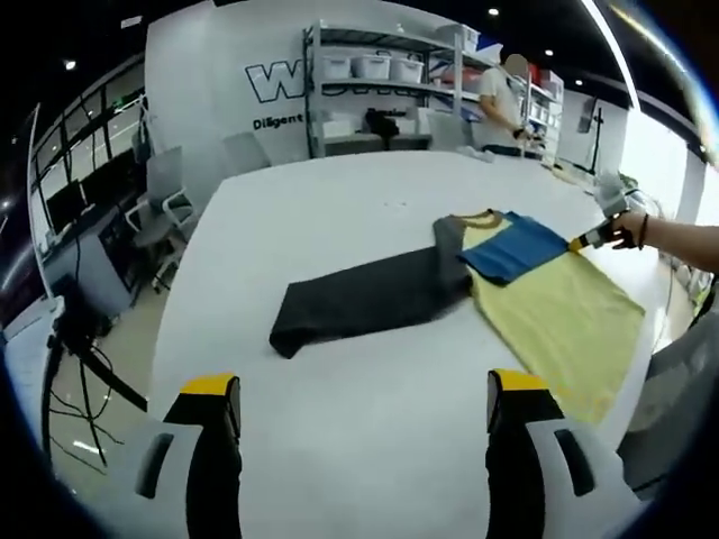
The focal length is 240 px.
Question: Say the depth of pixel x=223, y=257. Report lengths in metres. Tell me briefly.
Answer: About 0.366m.

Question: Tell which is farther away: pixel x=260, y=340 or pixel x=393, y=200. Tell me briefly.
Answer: Pixel x=393, y=200 is more distant.

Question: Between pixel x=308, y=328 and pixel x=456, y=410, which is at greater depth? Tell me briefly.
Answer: Pixel x=308, y=328 is further away.

